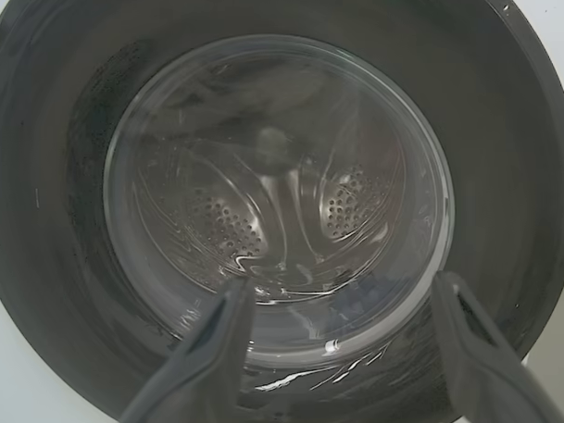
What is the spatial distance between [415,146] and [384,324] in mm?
184

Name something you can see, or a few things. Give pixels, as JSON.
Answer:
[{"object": "door", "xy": [42, 163]}]

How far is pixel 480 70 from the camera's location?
35.3 centimetres

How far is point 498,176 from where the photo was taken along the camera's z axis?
38.8 centimetres

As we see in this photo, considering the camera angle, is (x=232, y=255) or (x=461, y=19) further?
(x=232, y=255)

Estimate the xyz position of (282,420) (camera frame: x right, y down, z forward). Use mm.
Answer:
(0, 207, 436)

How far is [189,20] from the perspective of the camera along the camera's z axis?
0.372 meters

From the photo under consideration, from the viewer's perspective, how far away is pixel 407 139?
415 mm

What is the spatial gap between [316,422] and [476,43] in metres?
0.377

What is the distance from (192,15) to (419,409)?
40.8 cm

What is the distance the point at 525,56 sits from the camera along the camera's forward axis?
33.2 cm

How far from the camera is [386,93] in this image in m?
0.398

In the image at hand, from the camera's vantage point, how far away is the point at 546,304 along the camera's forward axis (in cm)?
38.5

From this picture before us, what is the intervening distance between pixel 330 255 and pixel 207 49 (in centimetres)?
22.1

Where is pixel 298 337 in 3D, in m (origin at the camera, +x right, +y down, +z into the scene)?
(0.018, 0.131, 0.463)

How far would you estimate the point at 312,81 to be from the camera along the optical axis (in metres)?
0.396
